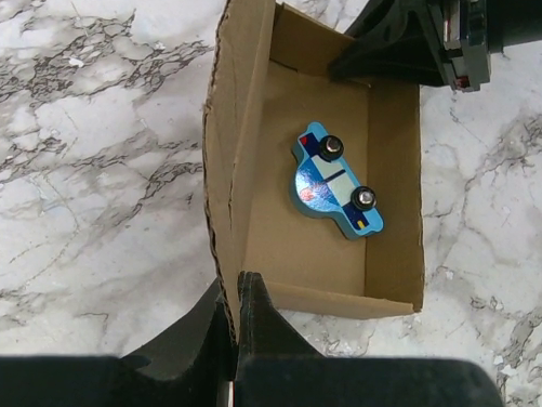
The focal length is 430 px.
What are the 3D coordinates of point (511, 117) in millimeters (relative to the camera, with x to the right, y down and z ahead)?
(207, -74, 375)

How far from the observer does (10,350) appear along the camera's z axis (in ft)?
0.680

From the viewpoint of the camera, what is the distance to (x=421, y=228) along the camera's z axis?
0.253 metres

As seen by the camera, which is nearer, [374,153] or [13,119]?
[13,119]

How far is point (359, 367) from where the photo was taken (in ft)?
0.106

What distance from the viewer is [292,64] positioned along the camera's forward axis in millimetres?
303

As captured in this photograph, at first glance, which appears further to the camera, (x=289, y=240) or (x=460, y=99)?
(x=460, y=99)

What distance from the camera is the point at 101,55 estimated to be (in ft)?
0.900

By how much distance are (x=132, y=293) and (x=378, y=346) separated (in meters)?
0.158

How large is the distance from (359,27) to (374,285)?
6.38 inches

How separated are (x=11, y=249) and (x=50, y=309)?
39 mm

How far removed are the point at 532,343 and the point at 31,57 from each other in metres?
0.393

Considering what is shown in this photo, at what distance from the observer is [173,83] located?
28.4cm

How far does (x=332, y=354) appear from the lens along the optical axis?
26.2 centimetres

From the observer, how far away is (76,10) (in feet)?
0.915

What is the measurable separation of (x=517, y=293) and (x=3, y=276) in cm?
34.4

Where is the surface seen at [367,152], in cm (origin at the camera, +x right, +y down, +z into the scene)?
(6.9, -3.7, 31.0)

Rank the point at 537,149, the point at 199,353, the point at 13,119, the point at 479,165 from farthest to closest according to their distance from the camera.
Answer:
the point at 537,149, the point at 479,165, the point at 13,119, the point at 199,353

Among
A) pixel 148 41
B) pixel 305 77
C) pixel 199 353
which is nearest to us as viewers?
pixel 199 353

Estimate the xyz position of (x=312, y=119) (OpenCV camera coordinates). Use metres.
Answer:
(0.029, -0.058, 0.302)

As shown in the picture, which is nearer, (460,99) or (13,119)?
(13,119)

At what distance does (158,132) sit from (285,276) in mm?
121

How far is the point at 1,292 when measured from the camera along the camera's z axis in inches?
8.45
